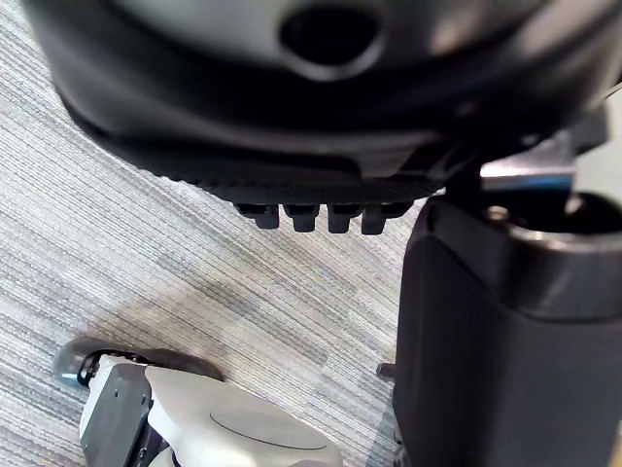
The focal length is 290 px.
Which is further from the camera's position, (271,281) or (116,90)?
(271,281)

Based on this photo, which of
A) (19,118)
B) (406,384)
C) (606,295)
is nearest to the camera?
(606,295)

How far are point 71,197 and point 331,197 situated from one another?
435mm

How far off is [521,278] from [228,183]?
0.194 feet

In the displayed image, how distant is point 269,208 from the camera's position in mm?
113

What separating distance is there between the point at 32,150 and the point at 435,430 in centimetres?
51.0

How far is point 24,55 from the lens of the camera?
1.184ft

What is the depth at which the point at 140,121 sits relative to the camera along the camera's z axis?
0.047m

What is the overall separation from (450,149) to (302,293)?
1.401 feet

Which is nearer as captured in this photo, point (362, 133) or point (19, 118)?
point (362, 133)

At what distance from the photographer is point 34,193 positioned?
351mm

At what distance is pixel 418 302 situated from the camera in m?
0.067

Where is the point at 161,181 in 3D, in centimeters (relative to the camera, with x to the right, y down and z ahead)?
(-22.6, -9.5, 40.7)

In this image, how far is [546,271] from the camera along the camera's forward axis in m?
0.040

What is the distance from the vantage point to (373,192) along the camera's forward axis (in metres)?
0.069

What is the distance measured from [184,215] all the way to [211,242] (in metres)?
0.053

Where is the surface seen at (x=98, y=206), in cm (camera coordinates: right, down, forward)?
(-29.0, -5.5, 37.5)

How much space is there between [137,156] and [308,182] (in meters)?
0.033

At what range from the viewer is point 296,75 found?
41 millimetres

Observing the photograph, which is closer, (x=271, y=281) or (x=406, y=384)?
(x=406, y=384)

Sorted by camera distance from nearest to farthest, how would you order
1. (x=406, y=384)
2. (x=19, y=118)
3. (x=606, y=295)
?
(x=606, y=295) → (x=406, y=384) → (x=19, y=118)

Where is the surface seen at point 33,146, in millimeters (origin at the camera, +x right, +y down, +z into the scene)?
(-360, -128, 355)

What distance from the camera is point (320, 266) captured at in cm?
48.3
